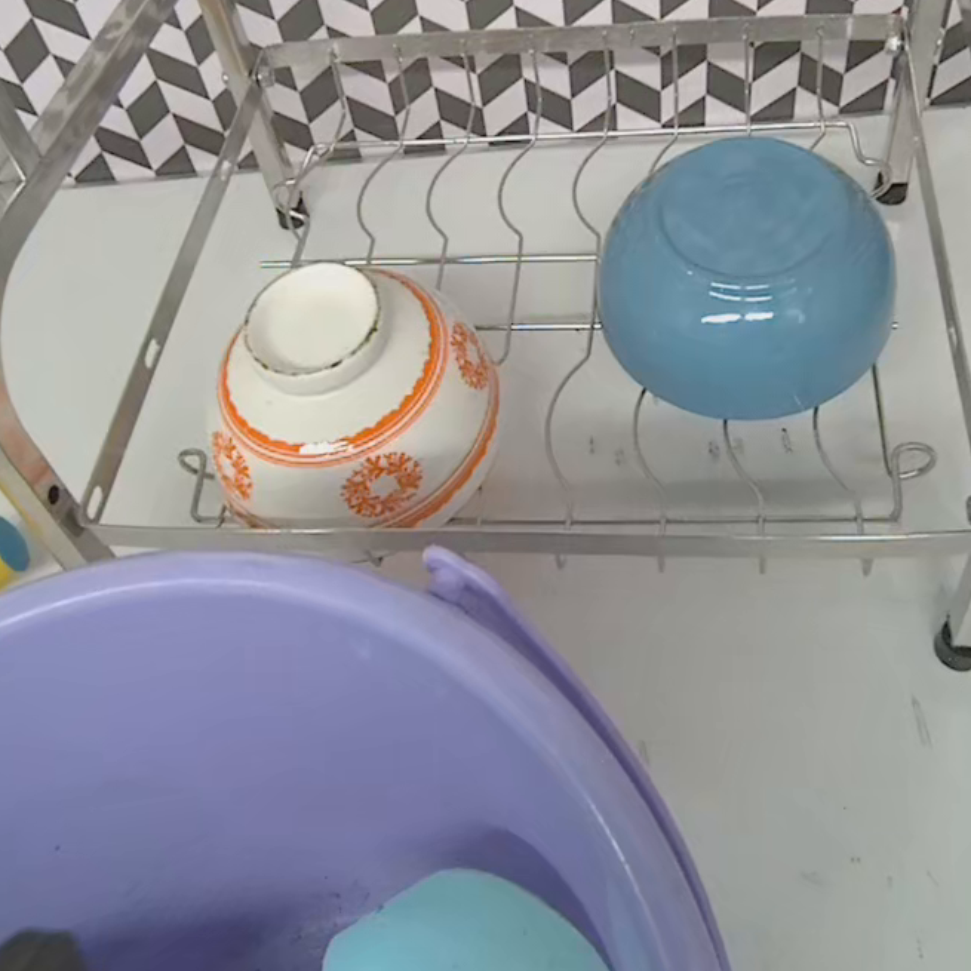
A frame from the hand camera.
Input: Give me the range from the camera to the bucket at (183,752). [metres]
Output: 0.229m
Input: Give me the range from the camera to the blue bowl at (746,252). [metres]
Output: 0.346m
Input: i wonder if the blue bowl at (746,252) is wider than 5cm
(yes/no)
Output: Yes
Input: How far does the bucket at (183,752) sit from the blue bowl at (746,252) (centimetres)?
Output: 23.2cm
